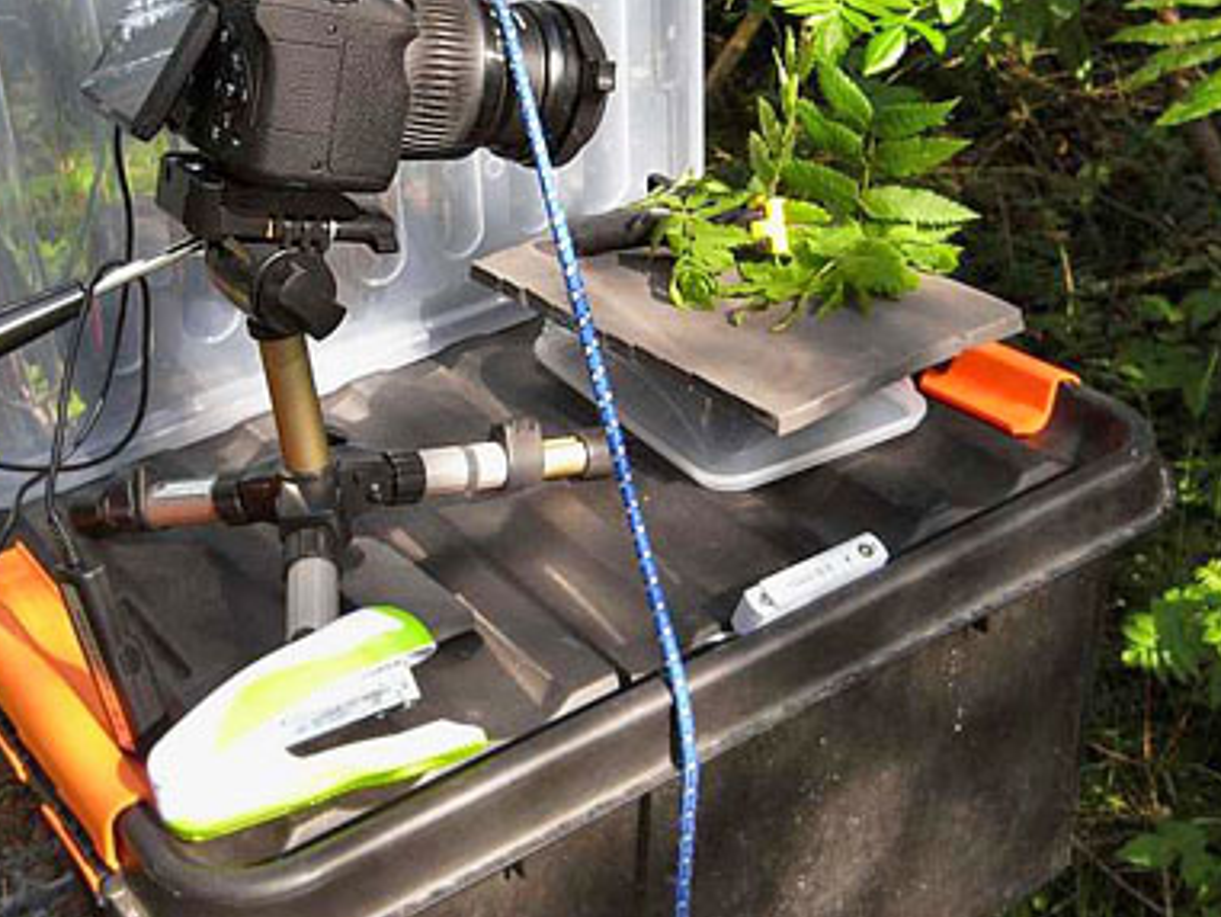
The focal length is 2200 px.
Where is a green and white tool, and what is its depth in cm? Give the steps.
Position in the image: (296, 713)
Endpoints: (158, 793), (434, 649)
Size in pixels = √((434 - 158)² + (793 - 649)²) = 311 px
Actual size ≈ 10.7 cm
Distance = focal length × actual size / size in pixels = 2200 × 10.7 / 311 = 75.7 cm
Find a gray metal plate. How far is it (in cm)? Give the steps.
Position in the image: (754, 338)
Endpoints: (472, 274), (1017, 331)
Size in pixels = √((1017 - 472)² + (331 - 274)²) = 548 px
Actual size ≈ 22.5 cm
Distance = focal length × actual size / size in pixels = 2200 × 22.5 / 548 = 90.3 cm
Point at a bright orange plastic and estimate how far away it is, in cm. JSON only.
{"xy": [40, 684], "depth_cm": 83.3}
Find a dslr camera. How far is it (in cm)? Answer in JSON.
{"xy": [322, 43], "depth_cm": 79.0}
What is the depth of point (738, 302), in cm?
93.6
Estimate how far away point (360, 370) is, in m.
1.072
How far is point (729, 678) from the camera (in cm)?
80.0
